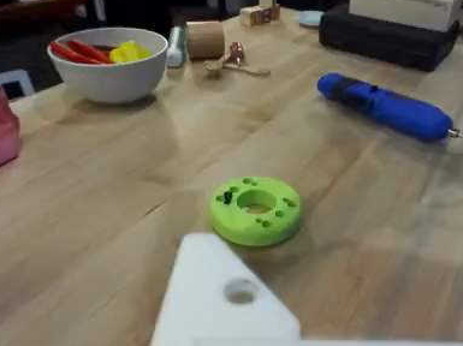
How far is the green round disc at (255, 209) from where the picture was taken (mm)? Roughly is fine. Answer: 437 mm.
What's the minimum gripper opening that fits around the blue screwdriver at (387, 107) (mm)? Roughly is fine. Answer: 44 mm.
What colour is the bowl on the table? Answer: The bowl is white.
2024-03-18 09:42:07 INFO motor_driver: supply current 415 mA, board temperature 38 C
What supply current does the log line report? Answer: 415 mA
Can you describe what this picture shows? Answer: A wooden table holds a ring-shaped disc, a powered screwdriver, a bowl with colourful items in it and various other objects, with a pale gripper part at the bottom edge.
